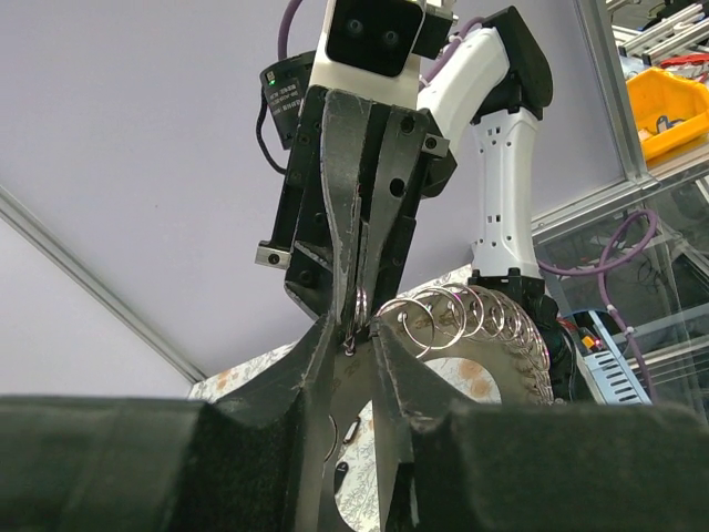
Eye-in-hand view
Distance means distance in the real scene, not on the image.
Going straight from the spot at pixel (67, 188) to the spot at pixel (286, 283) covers 0.804 m.
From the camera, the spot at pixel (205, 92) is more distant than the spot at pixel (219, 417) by 0.664 m.
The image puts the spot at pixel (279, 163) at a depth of 0.748 m.
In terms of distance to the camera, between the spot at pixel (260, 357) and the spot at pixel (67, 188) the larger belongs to the spot at pixel (260, 357).
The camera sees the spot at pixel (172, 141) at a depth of 0.748 m.
